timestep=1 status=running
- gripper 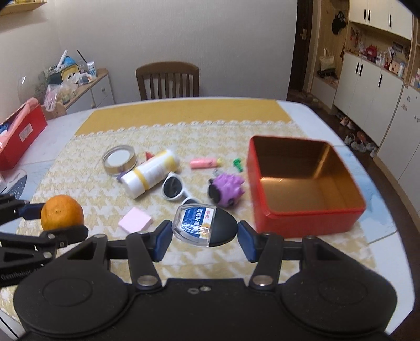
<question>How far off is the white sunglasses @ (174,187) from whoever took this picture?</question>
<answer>33.0cm</answer>
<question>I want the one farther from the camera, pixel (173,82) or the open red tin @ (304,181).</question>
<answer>pixel (173,82)</answer>
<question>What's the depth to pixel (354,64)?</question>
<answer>150.6cm</answer>
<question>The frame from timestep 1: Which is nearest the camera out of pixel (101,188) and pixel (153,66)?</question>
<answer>pixel (101,188)</answer>
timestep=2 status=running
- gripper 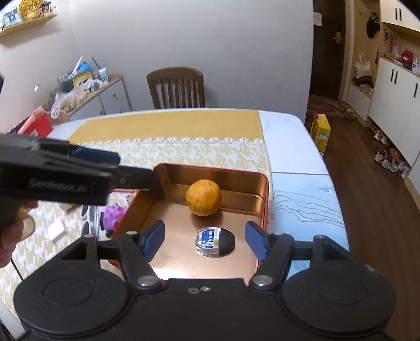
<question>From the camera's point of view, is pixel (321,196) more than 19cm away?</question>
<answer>yes</answer>
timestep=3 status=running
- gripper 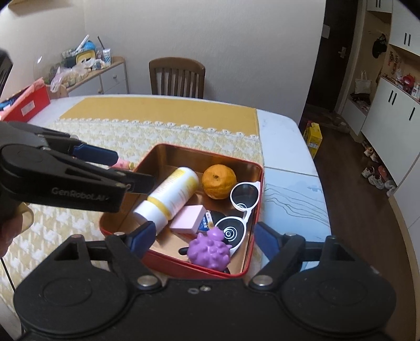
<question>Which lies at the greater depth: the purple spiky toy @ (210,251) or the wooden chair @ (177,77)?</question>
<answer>the wooden chair</answer>
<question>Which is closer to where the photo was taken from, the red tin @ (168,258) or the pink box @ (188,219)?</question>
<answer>the red tin</answer>
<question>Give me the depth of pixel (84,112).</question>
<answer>55.2cm</answer>
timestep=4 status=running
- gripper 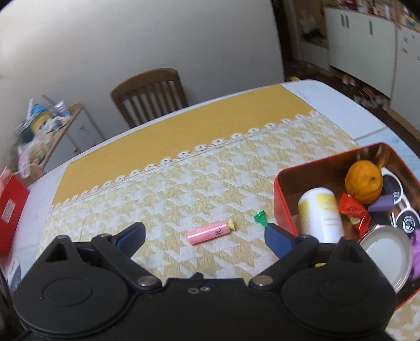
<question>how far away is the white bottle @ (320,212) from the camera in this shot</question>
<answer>16.5cm</answer>
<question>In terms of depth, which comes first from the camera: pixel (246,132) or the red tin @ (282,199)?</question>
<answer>the red tin @ (282,199)</answer>
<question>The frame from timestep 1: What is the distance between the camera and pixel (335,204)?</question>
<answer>30.5cm</answer>
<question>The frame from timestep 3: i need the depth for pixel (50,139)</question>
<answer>13.9cm</answer>
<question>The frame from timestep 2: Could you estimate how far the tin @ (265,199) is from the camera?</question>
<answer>25.5cm</answer>
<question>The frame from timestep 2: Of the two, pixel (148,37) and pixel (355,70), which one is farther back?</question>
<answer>pixel (355,70)</answer>
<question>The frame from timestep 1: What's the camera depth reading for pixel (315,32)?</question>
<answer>195.7cm</answer>
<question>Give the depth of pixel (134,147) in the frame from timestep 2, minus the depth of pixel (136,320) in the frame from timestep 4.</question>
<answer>44.2cm</answer>
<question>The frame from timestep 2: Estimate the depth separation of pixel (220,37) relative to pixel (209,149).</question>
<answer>50.5cm</answer>
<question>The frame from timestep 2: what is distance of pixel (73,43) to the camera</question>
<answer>92.3cm</answer>
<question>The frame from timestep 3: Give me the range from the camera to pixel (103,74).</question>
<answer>94.3cm</answer>
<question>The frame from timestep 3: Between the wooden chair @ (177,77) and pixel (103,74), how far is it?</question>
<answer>48.5cm</answer>
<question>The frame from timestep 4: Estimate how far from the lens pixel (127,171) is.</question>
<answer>38.3cm</answer>
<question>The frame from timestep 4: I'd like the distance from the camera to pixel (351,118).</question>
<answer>31.0cm</answer>
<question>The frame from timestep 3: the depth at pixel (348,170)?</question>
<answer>156.4cm</answer>
